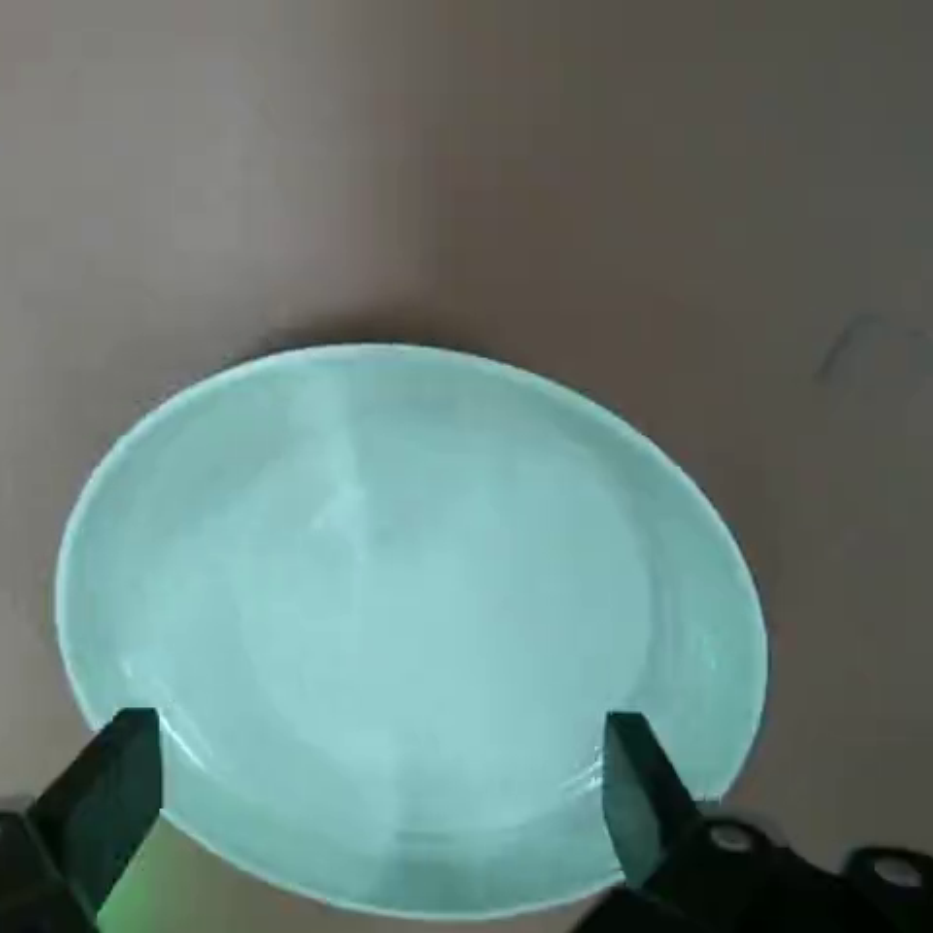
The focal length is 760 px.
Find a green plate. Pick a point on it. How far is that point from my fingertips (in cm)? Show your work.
Where the fingertips would meet: pixel (387, 721), depth ≈ 15.6 cm
Green plate: pixel (409, 622), depth ≈ 22.5 cm
Ahead = object depth - fingertip depth = 22.5 - 15.6 = 6.9 cm
Right of the fingertips ≈ 0.3 cm
Down from the fingertips ≈ -0.7 cm
Total distance = √(ahead² + right² + down²) = √(6.9² + 0.3² + (-0.7)²) = 6.9 cm
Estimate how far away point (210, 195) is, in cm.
18.6
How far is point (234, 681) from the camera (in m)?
0.237
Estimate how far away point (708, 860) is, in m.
0.092
